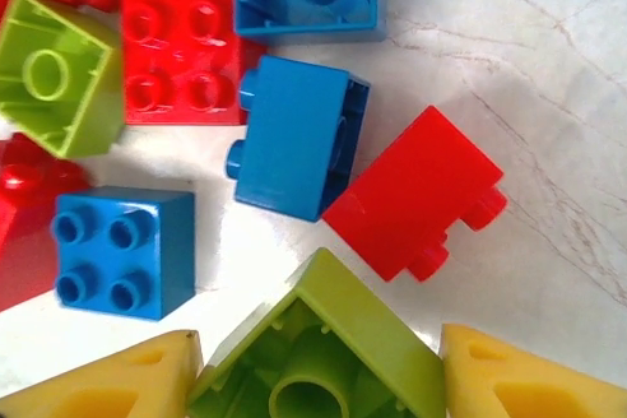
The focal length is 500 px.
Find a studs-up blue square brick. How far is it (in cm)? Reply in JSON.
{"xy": [124, 238], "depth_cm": 12.9}
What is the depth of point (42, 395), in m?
0.068
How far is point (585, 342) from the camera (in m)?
0.119
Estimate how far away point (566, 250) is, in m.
0.118
